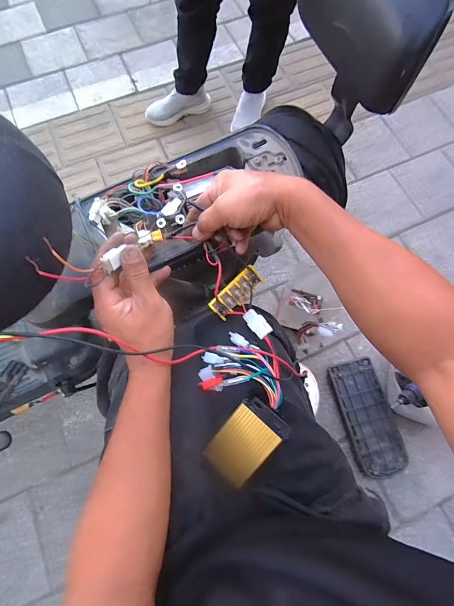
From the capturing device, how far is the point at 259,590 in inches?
10.56

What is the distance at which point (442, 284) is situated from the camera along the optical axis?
0.270 m

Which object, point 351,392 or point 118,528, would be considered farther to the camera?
point 351,392

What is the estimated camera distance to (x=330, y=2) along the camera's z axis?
0.933 ft

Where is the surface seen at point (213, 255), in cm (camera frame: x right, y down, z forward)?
(-1.8, -6.1, 38.4)

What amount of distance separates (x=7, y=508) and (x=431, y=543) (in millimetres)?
1059

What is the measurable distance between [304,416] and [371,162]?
103.4 cm

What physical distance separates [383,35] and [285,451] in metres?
0.444

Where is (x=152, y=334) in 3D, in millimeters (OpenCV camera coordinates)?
(-80, 34, 323)

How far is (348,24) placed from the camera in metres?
0.273

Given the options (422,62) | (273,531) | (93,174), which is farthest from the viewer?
(93,174)

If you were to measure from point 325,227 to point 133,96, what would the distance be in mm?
1290

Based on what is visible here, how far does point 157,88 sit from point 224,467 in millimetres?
1413

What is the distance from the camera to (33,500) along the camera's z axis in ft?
2.381

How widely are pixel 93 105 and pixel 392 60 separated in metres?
1.320

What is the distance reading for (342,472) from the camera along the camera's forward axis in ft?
1.346

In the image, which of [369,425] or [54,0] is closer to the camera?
[369,425]

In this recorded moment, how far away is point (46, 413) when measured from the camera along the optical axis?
0.784 metres

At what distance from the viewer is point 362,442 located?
2.598 ft

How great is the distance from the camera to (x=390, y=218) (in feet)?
3.327

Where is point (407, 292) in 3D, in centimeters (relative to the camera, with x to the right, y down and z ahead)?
(16.0, -0.9, 26.5)

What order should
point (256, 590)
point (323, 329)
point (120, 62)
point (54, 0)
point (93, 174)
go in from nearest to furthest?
point (256, 590)
point (323, 329)
point (93, 174)
point (120, 62)
point (54, 0)
